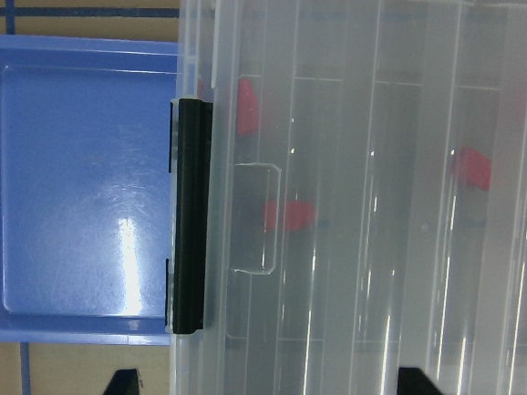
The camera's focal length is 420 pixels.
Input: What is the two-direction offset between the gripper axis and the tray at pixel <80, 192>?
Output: 0.193 m left, then 0.056 m up
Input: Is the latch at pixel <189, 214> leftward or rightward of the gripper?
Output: left
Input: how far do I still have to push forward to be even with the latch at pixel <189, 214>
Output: 0.162 m
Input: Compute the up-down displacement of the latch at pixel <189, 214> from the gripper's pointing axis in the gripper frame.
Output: 0.045 m up
